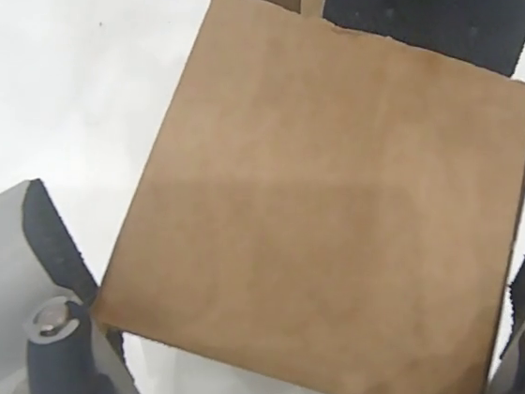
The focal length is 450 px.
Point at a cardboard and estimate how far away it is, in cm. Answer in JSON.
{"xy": [322, 222], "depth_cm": 9.3}
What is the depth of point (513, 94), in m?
0.10
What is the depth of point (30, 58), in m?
0.18
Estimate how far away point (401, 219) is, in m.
0.09
